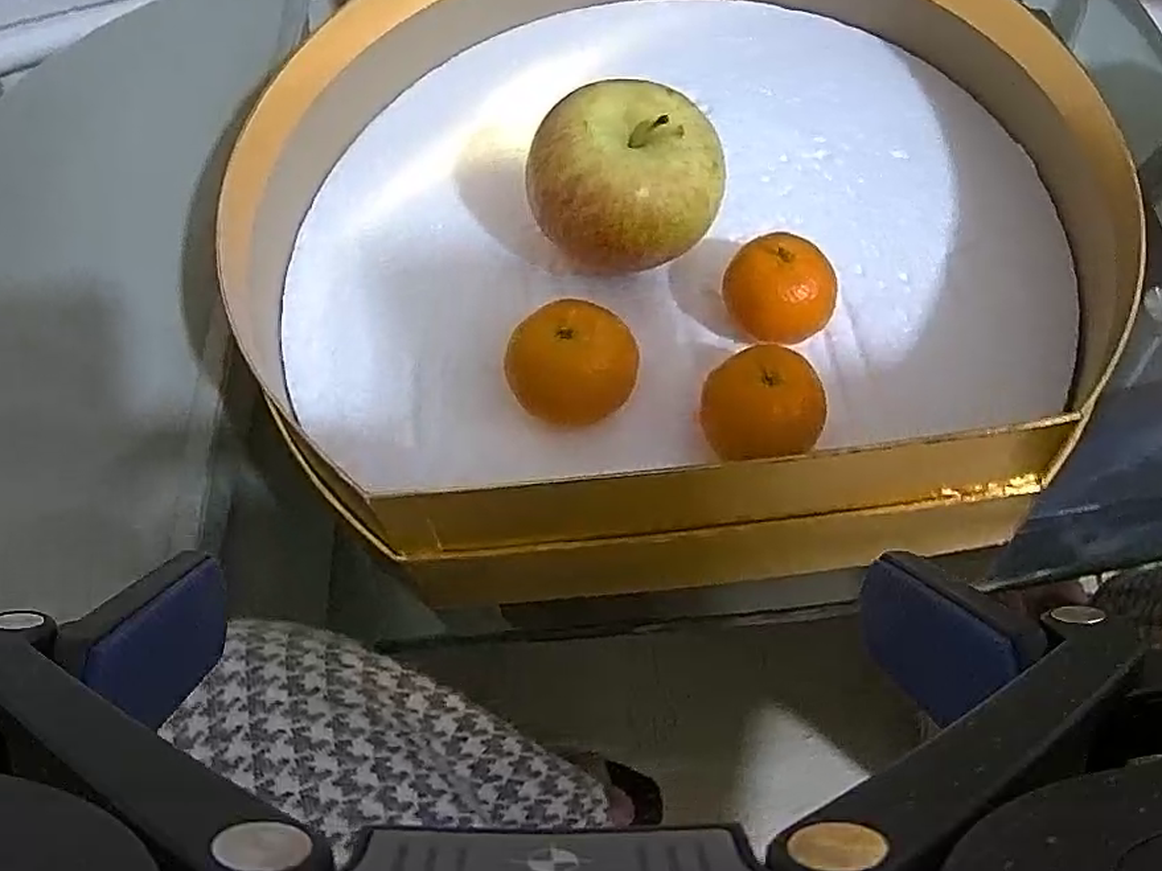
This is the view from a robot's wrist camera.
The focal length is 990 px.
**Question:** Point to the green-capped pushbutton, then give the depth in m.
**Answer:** no green-capped pushbutton in this image

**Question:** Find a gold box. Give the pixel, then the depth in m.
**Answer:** (1107, 243), 0.35 m

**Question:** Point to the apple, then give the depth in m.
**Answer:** (627, 177), 0.36 m

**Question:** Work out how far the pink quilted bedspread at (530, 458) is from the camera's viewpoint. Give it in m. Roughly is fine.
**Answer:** not found

